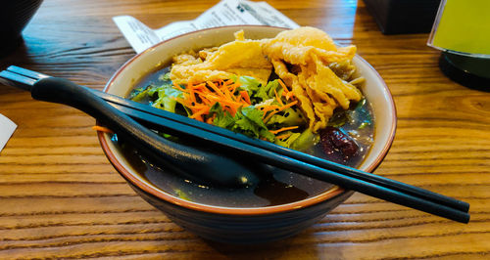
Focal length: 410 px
What's the camera depth reading for the bowl rim at (235,210)? In centimeters, please. Round it.
around 21 cm

Actual length of the bowl rim at (235,210), please. In centimeters, please. Round it.
around 15 cm

How much distance separates the camera from the black chopstick at (288,152)? In centimeters, please. Round it.
around 24 cm

